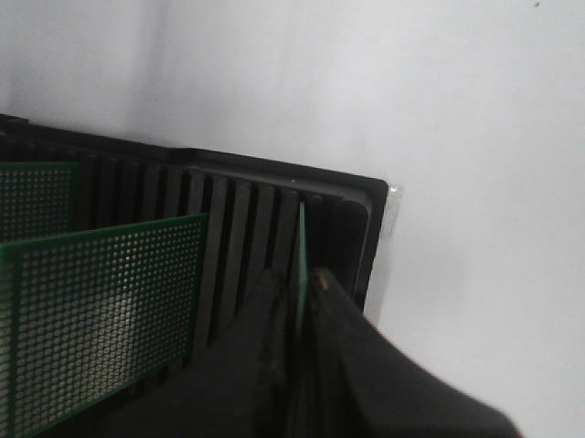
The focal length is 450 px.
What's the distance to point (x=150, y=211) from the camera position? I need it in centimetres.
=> 18.1
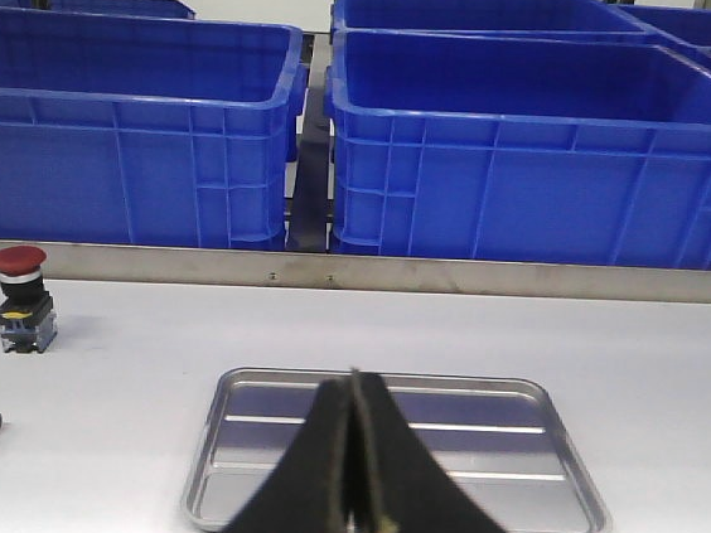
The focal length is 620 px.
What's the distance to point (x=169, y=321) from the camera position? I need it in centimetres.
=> 52.7
